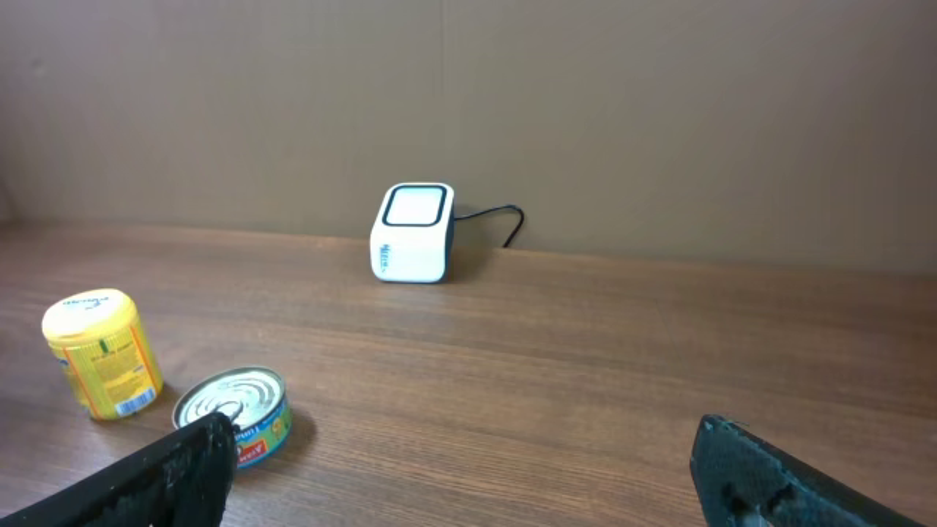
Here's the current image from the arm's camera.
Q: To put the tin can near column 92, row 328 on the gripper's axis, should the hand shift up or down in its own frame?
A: down
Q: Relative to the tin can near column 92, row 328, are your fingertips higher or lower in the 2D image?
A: lower
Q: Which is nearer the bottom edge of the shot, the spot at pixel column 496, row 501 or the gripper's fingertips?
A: the spot at pixel column 496, row 501
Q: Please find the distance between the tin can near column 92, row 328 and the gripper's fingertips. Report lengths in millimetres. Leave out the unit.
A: 358
